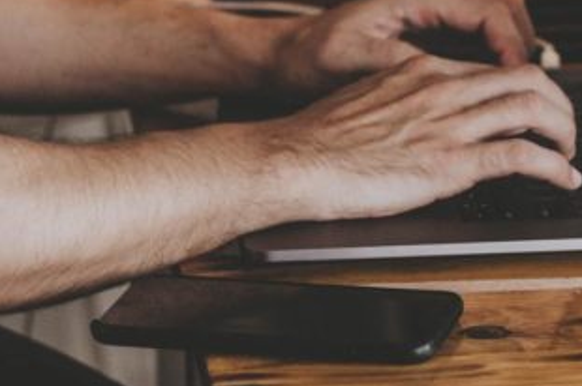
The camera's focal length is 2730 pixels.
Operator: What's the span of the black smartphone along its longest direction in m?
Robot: 0.16 meters.
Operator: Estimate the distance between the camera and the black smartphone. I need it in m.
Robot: 1.23 meters.
